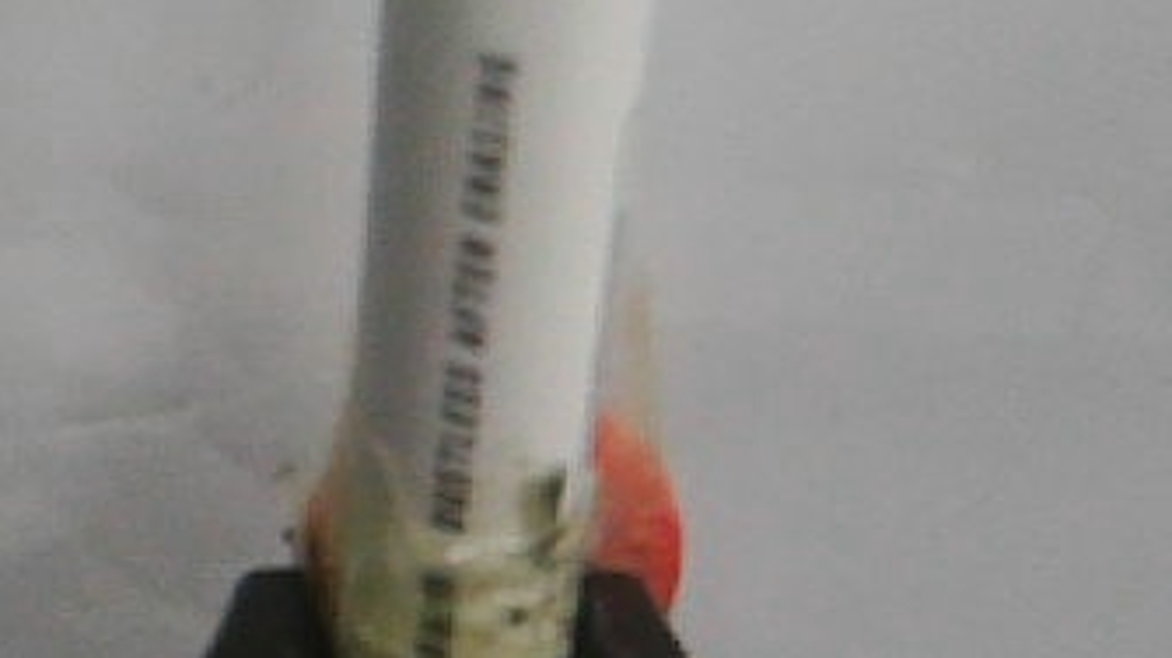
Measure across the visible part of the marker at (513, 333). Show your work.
Physical size ≈ 1.3 cm
Edge pixels: (356, 317), (600, 342)
Apparent size = sqrt((600 - 356)^2 + (342 - 317)^2) = 245 px
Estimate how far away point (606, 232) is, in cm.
8.8
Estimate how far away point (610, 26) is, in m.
0.082
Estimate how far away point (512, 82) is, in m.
0.082
